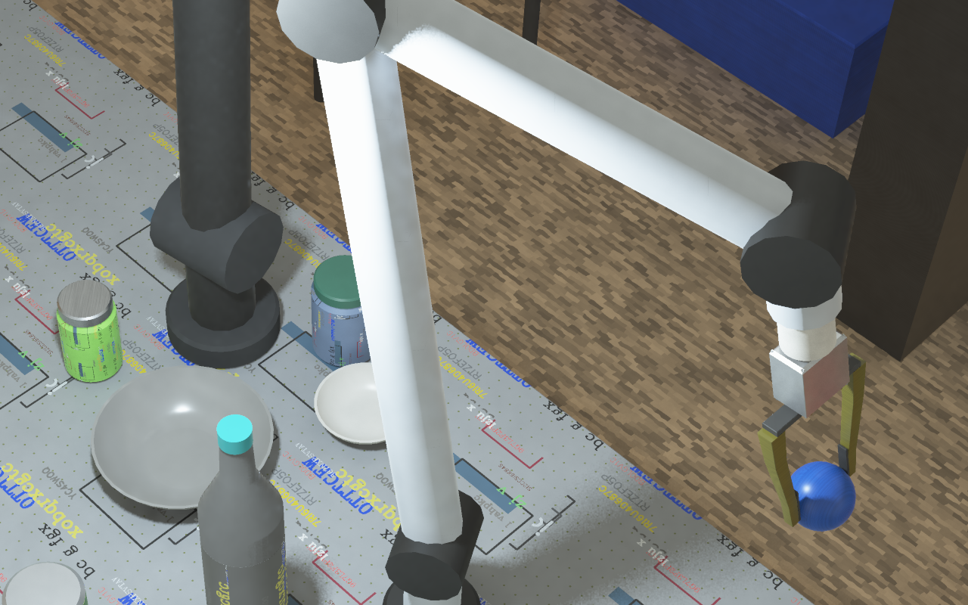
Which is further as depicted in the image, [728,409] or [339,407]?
[728,409]

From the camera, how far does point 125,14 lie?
3.873 m

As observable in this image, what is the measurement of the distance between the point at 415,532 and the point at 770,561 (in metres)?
1.432

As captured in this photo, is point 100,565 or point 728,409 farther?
point 728,409

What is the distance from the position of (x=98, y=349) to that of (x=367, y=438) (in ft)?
0.955

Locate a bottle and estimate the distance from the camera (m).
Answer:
(242, 525), 1.737 m

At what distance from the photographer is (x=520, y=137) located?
12.124 ft

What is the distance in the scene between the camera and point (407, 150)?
1.465 metres

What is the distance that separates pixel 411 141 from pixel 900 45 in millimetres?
1029

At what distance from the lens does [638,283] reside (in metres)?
3.464

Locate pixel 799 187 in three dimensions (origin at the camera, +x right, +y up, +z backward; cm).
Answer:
(22.1, 8.0, -139.8)

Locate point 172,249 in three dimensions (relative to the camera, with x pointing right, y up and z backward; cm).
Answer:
(-31.7, 5.4, -202.4)

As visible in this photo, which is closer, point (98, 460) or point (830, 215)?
point (830, 215)

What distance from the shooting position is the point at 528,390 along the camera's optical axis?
2.116 m

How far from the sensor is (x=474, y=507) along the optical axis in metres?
1.813

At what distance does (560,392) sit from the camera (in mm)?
3293

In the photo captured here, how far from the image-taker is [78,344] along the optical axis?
2044 millimetres

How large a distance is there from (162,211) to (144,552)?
0.342 metres
